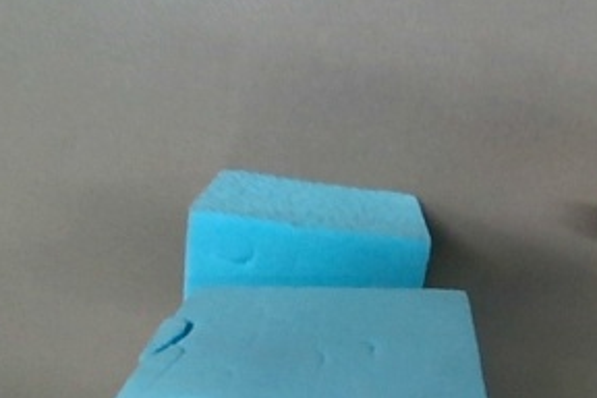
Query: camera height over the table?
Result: It's 24.3 cm up.
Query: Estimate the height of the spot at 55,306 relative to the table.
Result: Its height is 0.0 cm.
